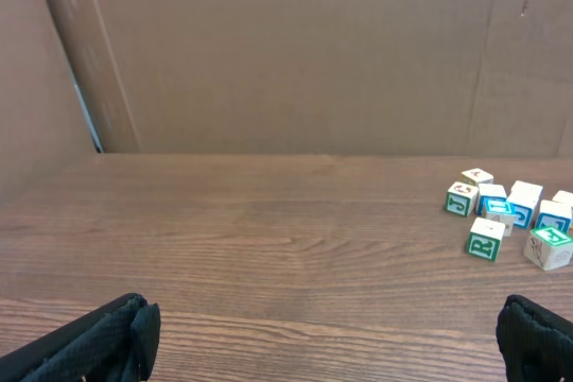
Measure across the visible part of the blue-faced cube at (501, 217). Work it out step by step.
Physical size: about 3.2 cm
Edges: (485, 212), (513, 221)
Size in pixels = sqrt((513 - 485)^2 + (221 - 212)^2) = 29 px
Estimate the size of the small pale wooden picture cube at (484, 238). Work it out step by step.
Physical size: about 4.0 cm
Edges: (479, 257), (490, 220)
Size in pixels = sqrt((490 - 479)^2 + (257 - 220)^2) = 39 px
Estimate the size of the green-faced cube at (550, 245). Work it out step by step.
Physical size: about 4.1 cm
Edges: (540, 266), (558, 229)
Size in pixels = sqrt((558 - 540)^2 + (266 - 229)^2) = 41 px
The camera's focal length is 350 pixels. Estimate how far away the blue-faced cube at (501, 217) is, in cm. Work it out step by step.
Distance from the camera = focal length * physical size / size in pixels = 350 * 3.2 / 29 = 38.6 cm
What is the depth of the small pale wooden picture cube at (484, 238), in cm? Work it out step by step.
Distance from the camera = focal length * physical size / size in pixels = 350 * 4.0 / 39 = 35.9 cm
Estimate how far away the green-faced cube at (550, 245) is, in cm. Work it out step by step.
Distance from the camera = focal length * physical size / size in pixels = 350 * 4.1 / 41 = 35.0 cm
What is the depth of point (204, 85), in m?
0.609
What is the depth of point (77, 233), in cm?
44.4
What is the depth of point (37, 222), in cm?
47.4
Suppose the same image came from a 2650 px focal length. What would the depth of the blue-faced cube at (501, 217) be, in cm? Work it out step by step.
Distance from the camera = focal length * physical size / size in pixels = 2650 * 3.2 / 29 = 292.4 cm
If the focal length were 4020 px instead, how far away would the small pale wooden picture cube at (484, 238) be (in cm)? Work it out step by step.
Distance from the camera = focal length * physical size / size in pixels = 4020 * 4.0 / 39 = 412.3 cm
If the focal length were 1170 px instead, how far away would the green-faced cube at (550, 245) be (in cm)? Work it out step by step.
Distance from the camera = focal length * physical size / size in pixels = 1170 * 4.1 / 41 = 117.0 cm
